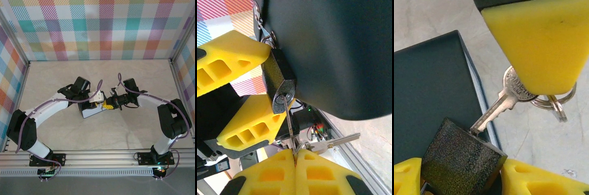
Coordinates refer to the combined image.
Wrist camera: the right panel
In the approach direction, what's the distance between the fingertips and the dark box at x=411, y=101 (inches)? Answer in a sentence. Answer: Depth-wise, along the approach, the dark box at x=411, y=101 lies in front of the fingers by 1.2 in.
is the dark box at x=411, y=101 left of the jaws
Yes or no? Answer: yes
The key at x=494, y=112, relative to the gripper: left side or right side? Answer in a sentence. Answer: Relative to the gripper, the key at x=494, y=112 is on the right.
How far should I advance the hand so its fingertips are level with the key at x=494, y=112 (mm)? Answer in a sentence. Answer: In the pointing direction, the distance still to close between the jaws and the key at x=494, y=112 is 8 mm.
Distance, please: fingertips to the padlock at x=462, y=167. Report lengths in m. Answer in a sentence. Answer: Distance from the claw tips to the padlock at x=462, y=167 is estimated at 0.012 m.
